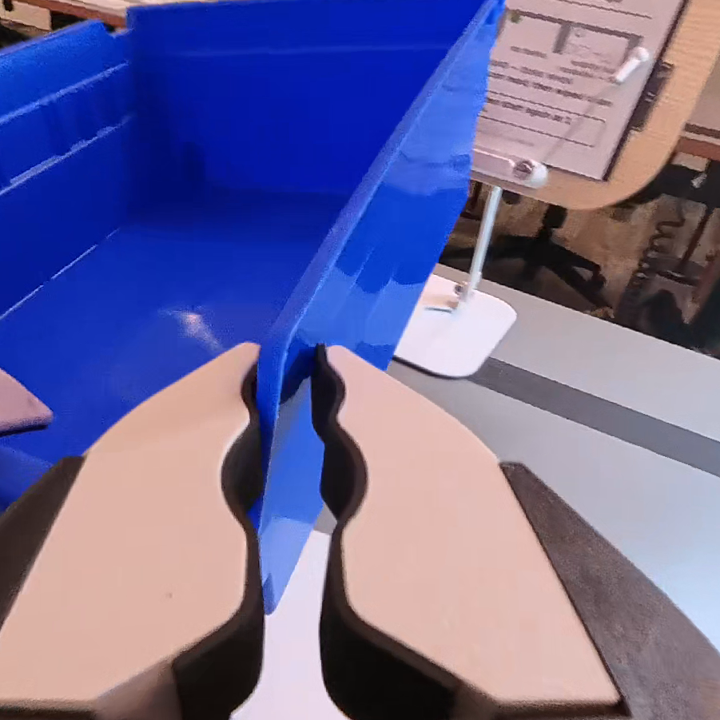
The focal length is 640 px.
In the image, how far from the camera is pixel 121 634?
6.6cm

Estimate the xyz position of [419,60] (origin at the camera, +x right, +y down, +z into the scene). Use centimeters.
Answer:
(2.5, -14.0, 31.7)

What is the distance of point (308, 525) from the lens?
17.7 cm

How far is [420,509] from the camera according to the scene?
0.087 meters

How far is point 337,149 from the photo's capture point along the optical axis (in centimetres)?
35.3

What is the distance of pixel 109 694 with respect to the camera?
6.0 cm

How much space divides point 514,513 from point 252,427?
42mm

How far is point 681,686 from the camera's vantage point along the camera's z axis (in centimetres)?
6.7

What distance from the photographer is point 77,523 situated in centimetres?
7.9

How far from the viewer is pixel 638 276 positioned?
5.582 ft

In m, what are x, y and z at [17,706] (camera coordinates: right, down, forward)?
(-0.034, 0.034, 0.058)

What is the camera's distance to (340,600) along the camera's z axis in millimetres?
72

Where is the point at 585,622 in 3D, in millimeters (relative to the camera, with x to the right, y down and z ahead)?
(24, 29, 73)
